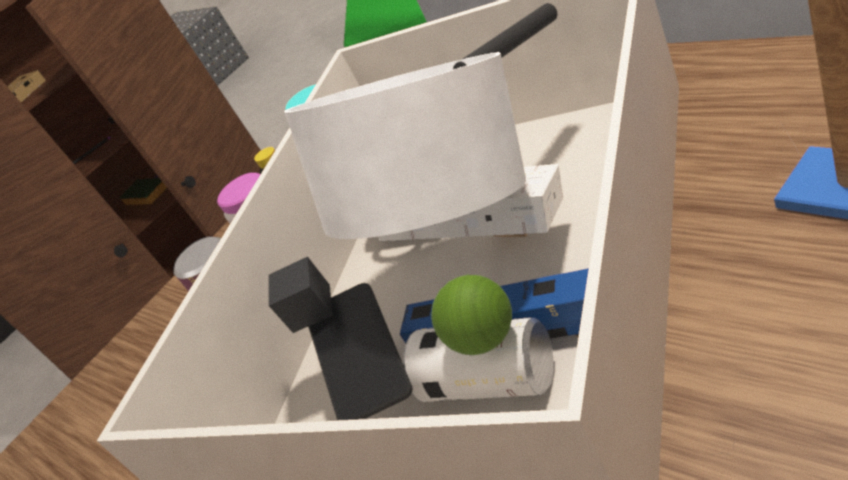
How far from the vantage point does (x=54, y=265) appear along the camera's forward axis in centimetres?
168.3

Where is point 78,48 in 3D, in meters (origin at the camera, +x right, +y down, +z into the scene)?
(-0.682, -0.378, 1.585)

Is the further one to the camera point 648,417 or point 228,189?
point 228,189

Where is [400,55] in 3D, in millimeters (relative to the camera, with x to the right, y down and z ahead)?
(-30, -236, 1026)

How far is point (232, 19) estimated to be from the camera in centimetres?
432.7

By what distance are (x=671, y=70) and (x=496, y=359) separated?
1.489 ft

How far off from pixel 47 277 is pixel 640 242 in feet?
4.67

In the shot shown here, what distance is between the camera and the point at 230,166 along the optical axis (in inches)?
77.12

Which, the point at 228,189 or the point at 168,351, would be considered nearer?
the point at 168,351

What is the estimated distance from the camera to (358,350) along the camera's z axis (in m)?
0.74

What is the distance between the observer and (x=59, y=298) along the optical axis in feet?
5.67

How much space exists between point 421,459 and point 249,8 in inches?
164.08

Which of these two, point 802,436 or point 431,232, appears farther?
point 431,232

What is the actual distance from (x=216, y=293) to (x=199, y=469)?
0.20 metres

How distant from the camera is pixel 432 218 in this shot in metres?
0.66

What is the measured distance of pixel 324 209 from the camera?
700 millimetres

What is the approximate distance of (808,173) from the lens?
746mm
